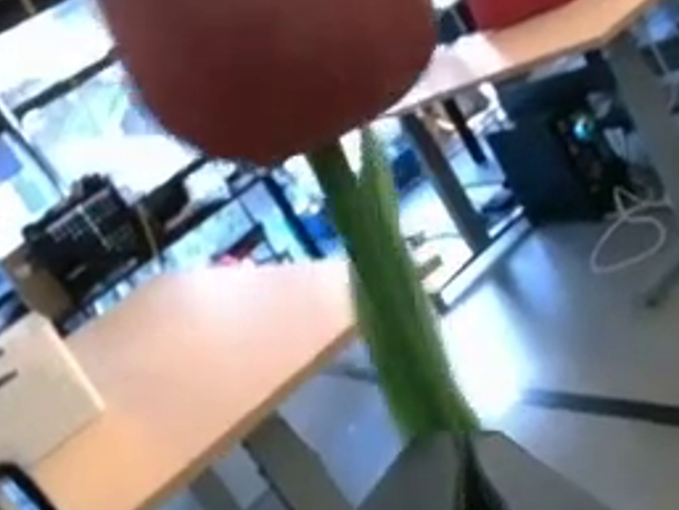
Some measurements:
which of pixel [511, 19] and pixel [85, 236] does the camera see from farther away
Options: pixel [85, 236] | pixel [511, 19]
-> pixel [85, 236]
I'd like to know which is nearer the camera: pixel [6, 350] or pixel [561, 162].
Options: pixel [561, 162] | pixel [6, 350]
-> pixel [6, 350]
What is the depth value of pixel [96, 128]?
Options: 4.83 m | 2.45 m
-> 4.83 m
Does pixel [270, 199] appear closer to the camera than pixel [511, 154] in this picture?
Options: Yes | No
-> No
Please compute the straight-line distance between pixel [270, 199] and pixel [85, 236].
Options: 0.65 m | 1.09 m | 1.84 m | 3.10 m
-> 1.09 m
